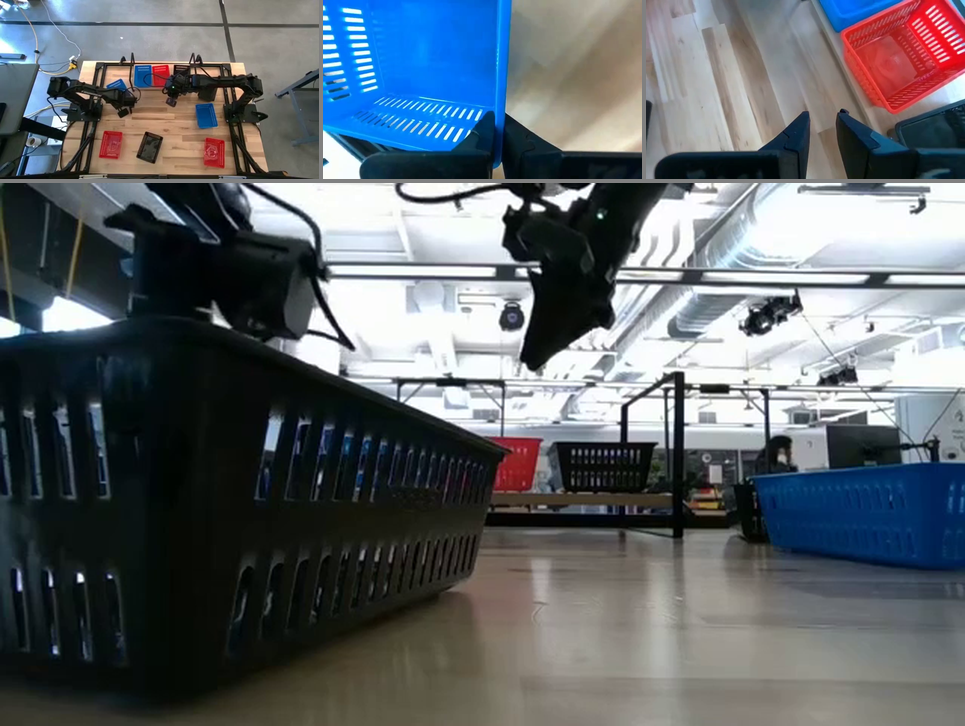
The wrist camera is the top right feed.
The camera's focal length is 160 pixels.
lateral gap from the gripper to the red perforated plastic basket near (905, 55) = 15 centimeters to the right
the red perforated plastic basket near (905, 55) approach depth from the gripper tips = 17 centimeters
